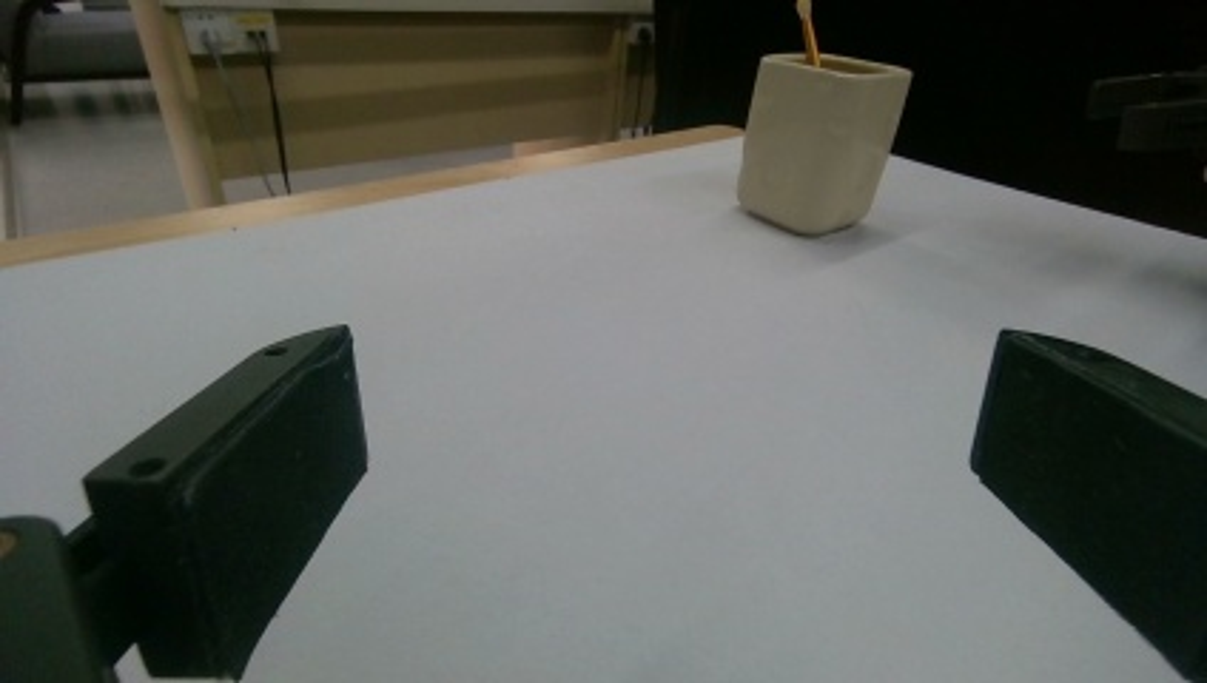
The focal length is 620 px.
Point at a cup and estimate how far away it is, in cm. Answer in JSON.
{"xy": [824, 138], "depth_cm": 39.6}
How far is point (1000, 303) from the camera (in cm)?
37.3
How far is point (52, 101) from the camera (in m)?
2.990
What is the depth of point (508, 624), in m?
0.178
